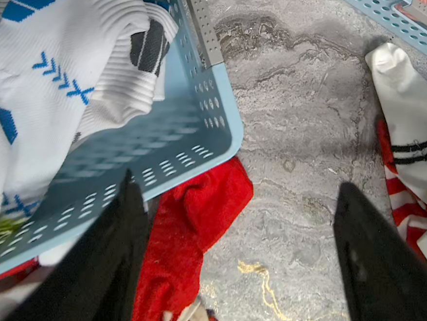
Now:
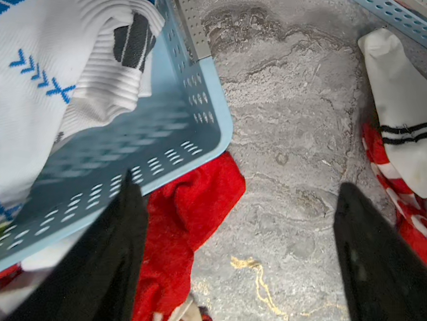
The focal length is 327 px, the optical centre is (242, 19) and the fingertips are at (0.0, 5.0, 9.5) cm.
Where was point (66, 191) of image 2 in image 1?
[81, 190]
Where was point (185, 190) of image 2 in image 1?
[194, 193]
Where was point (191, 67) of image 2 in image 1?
[203, 73]
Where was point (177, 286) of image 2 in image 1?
[186, 286]
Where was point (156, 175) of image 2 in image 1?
[168, 176]
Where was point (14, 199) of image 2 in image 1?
[33, 196]
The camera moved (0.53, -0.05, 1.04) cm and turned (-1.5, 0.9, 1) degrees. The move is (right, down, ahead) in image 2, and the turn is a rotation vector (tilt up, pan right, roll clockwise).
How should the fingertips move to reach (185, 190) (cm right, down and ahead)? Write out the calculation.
Same point in image 1: (194, 193)
Lens distortion: small
Without the rotation = (194, 193) rotated by (1.5, -0.9, -1) degrees = (192, 183)
Disparity in x = 192 - 185 = 7 px, too small to triangulate
Estimated depth ~ 28.1 cm
Right of the camera ~ -4.9 cm
Down from the camera ~ 13.8 cm
Offset = (right, down, depth) - fingertips = (-4.9, 13.8, 28.1) - (0.0, 5.0, 9.5) = (-4.9, 8.8, 18.6) cm
Between the fingers? no
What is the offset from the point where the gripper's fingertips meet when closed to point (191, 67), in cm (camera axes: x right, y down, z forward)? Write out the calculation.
Same point in image 1: (203, 73)
Lens distortion: small
Without the rotation = (203, 73) rotated by (1.5, -0.9, -1) degrees = (199, 65)
Disparity in x = 199 - 191 = 8 px, too small to triangulate
Estimated depth ~ 26.9 cm
Right of the camera = (x - centre x) * depth / focal length = (191 - 242) * 26.9 / 327 = -4.2 cm
Down from the camera = (y - centre y) * depth / focal length = (67 - 19) * 26.9 / 327 = 3.9 cm
Offset = (right, down, depth) - fingertips = (-4.2, 3.9, 26.9) - (0.0, 5.0, 9.5) = (-4.2, -1.1, 17.4) cm
Between the fingers? no
